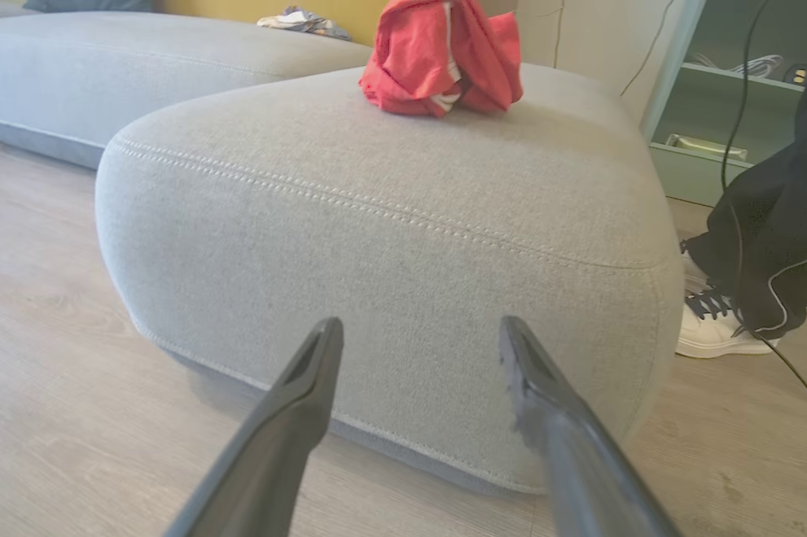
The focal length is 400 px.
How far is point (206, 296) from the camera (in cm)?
37.2
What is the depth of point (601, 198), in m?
0.308
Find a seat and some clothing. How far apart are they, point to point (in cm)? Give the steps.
Seat: pixel (402, 245), depth ≈ 28.9 cm
Clothing: pixel (410, 60), depth ≈ 34.9 cm
Gap in the image plane ≈ 16.8 cm
Depth gap = 34.9 - 28.9 = 6.0 cm
Straight-line distance = √(gap in the image plane² + depth gap²) = √(16.8² + 6.0²) = 17.8 cm
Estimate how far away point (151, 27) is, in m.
0.919
